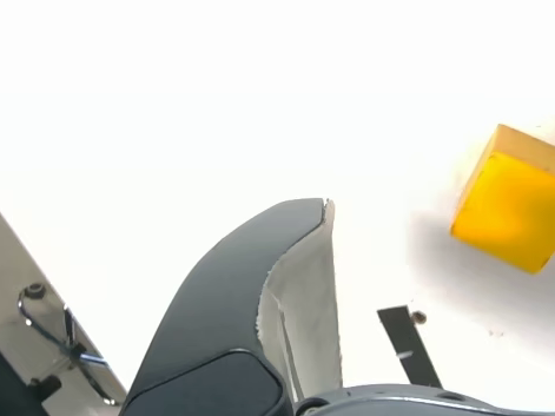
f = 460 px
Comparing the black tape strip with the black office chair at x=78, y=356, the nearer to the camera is the black tape strip.
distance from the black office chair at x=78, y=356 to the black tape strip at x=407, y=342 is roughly 182.0 cm
